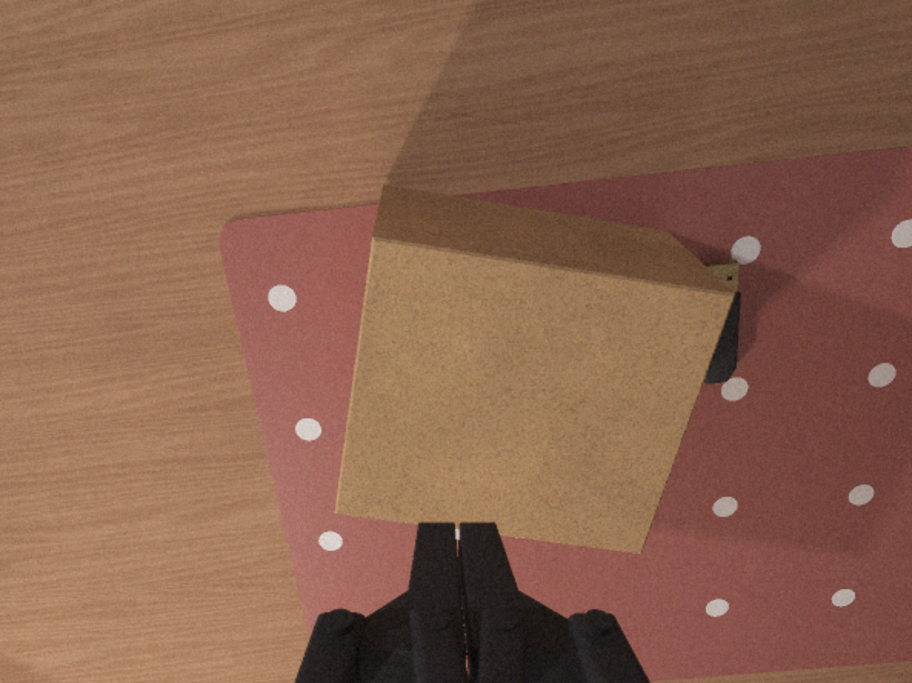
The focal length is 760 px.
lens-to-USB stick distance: 0.288 meters
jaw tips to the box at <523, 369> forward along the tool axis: 0.083 meters
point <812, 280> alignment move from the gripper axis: right: 0.143 meters / up: 0.004 meters
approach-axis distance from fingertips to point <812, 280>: 0.150 meters
